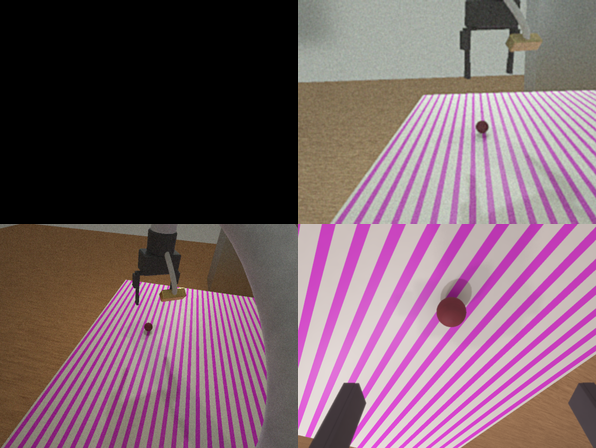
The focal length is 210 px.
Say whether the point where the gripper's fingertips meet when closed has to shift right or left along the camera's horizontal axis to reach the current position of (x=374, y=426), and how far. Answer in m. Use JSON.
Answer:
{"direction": "left", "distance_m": 0.157}

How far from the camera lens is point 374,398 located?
14.12 inches

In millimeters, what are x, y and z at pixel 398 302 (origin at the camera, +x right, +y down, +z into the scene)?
(-57, -40, 243)

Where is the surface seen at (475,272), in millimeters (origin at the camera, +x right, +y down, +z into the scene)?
(31, -68, 223)

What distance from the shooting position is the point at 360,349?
11.35 inches

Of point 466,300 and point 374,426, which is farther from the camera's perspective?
point 374,426

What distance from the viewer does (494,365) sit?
314 millimetres

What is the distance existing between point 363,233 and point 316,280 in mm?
78

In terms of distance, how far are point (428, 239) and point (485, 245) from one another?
57 mm

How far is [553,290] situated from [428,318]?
150 mm

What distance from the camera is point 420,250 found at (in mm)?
207

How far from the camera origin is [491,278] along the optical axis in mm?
227

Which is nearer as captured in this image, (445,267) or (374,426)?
(445,267)

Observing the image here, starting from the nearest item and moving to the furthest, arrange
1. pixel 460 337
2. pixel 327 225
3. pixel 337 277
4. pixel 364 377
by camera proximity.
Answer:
pixel 327 225 < pixel 337 277 < pixel 460 337 < pixel 364 377

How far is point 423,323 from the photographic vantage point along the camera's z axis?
0.263 metres

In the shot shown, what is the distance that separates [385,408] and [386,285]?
0.247 meters

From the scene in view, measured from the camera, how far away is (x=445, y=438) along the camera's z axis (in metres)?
0.456

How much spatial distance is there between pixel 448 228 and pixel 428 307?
0.293 ft

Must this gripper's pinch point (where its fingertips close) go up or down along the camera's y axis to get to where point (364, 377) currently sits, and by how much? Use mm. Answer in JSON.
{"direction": "down", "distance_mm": 37}

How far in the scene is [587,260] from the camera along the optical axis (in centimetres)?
21.7

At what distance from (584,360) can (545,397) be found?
1.308m

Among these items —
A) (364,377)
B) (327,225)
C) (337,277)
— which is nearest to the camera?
(327,225)

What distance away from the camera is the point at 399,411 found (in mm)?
387

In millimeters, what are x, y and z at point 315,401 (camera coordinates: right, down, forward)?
(-231, 115, 362)

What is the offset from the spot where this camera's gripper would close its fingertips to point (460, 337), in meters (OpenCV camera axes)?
(0.008, -0.028, 0.172)

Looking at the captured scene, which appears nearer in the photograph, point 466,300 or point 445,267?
point 445,267

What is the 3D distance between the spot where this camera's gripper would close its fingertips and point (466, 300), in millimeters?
156
